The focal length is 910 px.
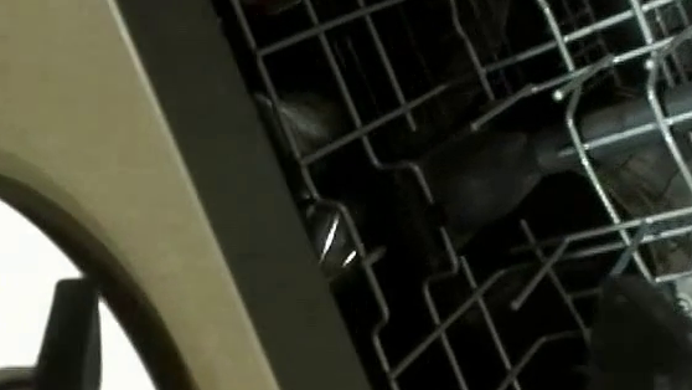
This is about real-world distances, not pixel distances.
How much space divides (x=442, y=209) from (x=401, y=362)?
0.270 ft

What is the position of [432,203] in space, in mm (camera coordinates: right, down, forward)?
(43, 4, 486)

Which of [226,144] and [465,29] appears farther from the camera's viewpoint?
[465,29]

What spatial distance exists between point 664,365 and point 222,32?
6.94 inches

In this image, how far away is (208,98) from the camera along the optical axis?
269 millimetres

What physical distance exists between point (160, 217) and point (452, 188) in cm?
25.3

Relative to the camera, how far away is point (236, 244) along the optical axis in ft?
0.865

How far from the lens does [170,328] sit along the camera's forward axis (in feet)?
0.919

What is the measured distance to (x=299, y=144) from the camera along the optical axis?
449mm

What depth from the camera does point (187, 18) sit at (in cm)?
27.1

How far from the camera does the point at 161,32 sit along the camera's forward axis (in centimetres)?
26.0

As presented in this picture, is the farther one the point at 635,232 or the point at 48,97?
the point at 635,232

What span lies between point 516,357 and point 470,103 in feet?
0.499

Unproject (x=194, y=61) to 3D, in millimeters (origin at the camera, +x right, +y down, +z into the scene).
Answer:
(-45, -40, 268)

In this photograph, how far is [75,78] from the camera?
26.7cm

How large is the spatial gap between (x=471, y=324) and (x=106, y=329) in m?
0.297

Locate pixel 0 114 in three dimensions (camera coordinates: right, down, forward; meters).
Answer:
(-0.116, -0.027, 0.292)

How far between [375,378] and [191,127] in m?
0.222

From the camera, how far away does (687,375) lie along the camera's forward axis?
0.462 feet

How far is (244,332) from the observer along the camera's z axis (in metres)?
0.263
